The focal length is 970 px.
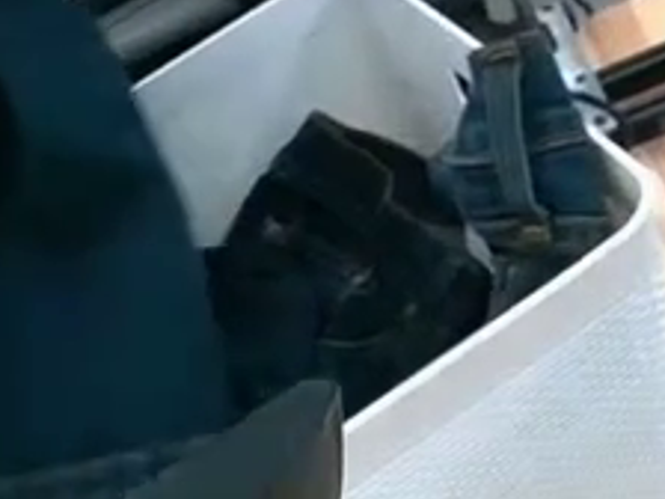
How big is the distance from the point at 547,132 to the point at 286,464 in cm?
25.8

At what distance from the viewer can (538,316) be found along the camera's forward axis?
0.293m

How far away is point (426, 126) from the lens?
0.533 meters

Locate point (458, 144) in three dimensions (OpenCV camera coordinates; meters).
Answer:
(0.046, -0.038, 0.341)

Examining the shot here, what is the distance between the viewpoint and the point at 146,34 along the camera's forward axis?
3.284 ft

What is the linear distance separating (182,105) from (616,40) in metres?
0.374

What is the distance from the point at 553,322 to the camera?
0.298m

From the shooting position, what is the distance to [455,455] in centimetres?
31.2

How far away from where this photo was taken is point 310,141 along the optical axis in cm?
56.0

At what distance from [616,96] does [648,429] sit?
1.244 feet

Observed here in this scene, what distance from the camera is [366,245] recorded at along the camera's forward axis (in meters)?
0.532

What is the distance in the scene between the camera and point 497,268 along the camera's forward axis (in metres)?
0.341

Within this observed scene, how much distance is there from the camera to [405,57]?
516 millimetres

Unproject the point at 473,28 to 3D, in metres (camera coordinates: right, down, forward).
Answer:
(0.088, -0.135, 0.581)

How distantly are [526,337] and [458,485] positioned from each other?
61mm

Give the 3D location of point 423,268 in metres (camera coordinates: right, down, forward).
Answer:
(0.049, 0.010, 0.503)
